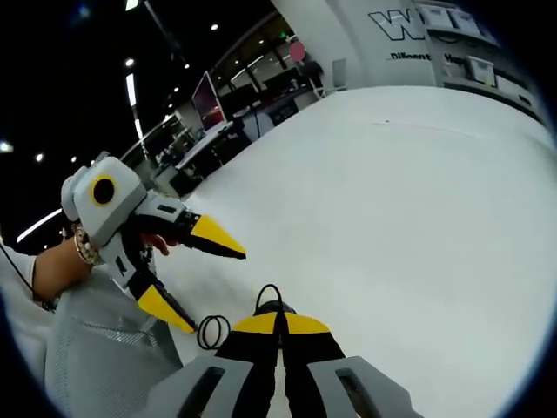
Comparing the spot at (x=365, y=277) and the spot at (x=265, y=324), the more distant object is the spot at (x=365, y=277).
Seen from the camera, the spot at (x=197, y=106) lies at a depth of 697 mm.
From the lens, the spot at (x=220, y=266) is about 246 mm away.
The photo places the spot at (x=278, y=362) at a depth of 124 mm.
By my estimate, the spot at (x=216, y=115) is 600 mm from the camera.
